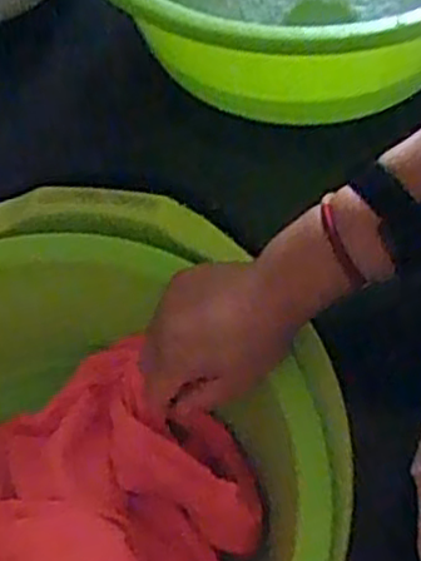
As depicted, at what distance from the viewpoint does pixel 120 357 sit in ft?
2.12

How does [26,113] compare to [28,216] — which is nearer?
[28,216]

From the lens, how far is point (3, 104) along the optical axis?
812 mm

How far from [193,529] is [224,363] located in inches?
5.14

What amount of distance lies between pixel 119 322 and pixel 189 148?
0.14 m

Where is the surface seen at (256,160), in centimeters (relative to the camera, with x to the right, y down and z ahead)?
(3.5, -9.1, 65.8)

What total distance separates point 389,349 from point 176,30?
243mm

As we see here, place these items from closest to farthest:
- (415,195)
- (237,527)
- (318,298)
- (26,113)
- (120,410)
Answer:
(415,195) → (318,298) → (237,527) → (120,410) → (26,113)

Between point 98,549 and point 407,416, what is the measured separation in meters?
0.22

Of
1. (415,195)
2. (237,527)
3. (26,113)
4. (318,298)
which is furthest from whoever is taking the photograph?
(26,113)

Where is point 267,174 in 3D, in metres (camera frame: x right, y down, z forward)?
(0.043, -0.080, 0.653)

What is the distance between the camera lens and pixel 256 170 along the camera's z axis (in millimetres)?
651

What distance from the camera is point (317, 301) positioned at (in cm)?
51.2

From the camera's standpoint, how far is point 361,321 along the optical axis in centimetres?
52.3

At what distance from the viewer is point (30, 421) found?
63.6cm

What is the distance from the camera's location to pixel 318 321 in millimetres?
525

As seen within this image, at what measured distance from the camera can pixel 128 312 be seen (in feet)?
2.12

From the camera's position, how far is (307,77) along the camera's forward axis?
0.57 metres

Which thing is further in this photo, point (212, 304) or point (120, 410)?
point (120, 410)

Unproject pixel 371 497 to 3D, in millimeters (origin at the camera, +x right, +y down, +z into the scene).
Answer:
(107, 144, 571)

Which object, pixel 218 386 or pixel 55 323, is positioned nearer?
pixel 218 386

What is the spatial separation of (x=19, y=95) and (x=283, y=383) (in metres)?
0.42

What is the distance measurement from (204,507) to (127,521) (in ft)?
0.17
